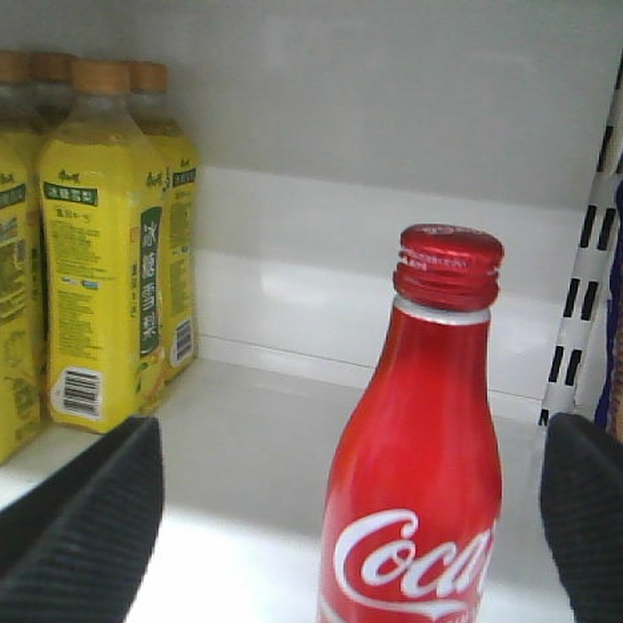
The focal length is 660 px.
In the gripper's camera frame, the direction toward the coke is down.
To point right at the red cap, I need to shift 1 inch to the right and 1 inch up.
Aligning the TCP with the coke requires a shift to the right.
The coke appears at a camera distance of 7 inches.
